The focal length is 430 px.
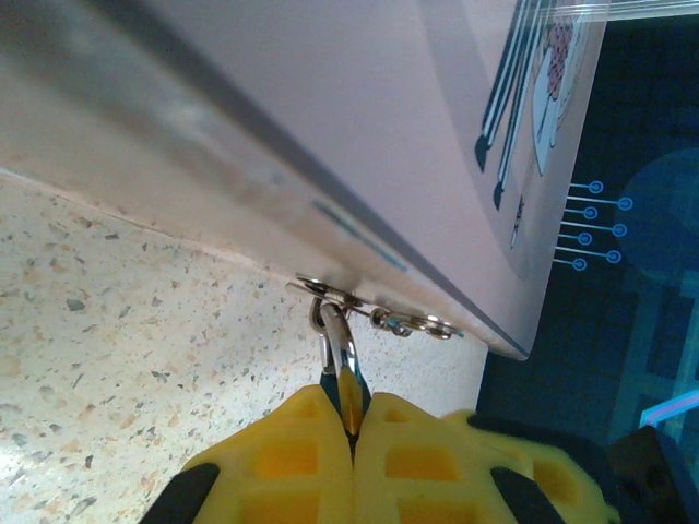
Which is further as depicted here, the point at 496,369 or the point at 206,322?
the point at 496,369

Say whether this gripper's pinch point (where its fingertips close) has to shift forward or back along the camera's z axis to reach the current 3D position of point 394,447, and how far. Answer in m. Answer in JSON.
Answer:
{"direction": "back", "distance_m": 0.024}

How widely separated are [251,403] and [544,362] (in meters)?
0.564

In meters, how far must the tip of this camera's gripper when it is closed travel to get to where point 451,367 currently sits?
0.359

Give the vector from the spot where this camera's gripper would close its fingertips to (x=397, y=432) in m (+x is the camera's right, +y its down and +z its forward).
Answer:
(0.007, -0.005, -0.021)

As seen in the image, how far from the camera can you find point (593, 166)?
59.4 centimetres

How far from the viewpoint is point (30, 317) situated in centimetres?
8.9

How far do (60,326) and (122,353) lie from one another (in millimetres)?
18

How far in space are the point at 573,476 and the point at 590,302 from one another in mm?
562

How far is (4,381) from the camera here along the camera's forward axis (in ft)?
0.288

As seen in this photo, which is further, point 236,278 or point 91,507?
point 236,278

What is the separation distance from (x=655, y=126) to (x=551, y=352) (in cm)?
33.7

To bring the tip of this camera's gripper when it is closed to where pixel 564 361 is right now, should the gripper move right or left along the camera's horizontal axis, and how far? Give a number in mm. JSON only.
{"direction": "right", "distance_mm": 305}

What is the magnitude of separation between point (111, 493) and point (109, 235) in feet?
0.235

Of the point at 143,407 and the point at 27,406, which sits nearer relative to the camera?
the point at 27,406

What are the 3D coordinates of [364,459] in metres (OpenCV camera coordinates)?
(0.002, 0.030, 0.064)

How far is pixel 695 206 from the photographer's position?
1.761 ft

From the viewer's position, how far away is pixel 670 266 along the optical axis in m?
0.547

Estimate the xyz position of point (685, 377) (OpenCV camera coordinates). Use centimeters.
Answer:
(42.7, 14.7, 53.5)

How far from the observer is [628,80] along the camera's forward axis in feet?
1.894

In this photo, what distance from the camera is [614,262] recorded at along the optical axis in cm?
57.8

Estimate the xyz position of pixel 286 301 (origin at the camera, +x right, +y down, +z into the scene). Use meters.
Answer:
(-0.025, 0.016, 0.168)

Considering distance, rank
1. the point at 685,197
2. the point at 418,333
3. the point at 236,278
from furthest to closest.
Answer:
1. the point at 685,197
2. the point at 418,333
3. the point at 236,278

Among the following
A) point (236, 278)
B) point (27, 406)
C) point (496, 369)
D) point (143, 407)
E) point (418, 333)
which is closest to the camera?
point (27, 406)

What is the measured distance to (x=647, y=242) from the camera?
1.838 ft

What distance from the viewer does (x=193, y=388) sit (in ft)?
0.439

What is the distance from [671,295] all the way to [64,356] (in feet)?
2.162
